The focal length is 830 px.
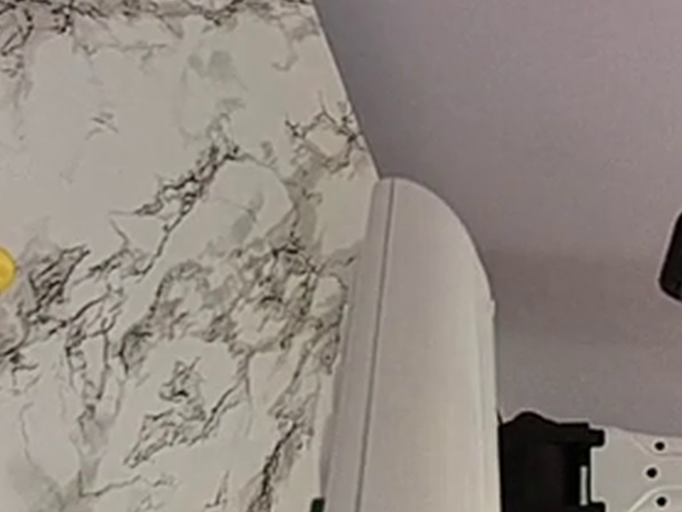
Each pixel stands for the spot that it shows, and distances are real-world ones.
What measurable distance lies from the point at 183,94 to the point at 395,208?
343mm

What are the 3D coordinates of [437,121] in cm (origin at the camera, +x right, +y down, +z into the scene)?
(7.6, -10.6, 65.0)

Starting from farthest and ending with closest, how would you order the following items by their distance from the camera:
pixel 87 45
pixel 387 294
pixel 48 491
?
pixel 87 45, pixel 48 491, pixel 387 294

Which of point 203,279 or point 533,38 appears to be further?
point 533,38

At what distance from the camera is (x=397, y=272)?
120 millimetres

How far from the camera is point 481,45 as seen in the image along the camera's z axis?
1.993 feet

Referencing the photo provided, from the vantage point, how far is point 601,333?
0.676 m

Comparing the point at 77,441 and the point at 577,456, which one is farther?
the point at 577,456

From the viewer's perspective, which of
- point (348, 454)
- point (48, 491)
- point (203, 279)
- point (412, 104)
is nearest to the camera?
point (348, 454)

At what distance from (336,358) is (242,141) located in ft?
0.506

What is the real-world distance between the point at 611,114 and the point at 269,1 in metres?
0.264

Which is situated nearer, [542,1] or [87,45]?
[87,45]

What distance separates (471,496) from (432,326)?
0.089ft

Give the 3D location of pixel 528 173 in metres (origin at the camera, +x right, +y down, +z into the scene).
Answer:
(0.147, -0.064, 0.639)

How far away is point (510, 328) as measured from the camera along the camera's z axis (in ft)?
2.326

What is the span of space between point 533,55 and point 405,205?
49.9cm

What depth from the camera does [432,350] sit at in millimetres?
107

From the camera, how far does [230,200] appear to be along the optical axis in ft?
1.558

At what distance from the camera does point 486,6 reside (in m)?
0.594

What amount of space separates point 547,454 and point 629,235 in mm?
234

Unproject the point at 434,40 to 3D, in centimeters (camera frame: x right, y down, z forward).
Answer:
(7.1, -16.5, 62.1)

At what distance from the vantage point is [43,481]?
1.076 feet

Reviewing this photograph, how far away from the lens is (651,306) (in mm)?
647
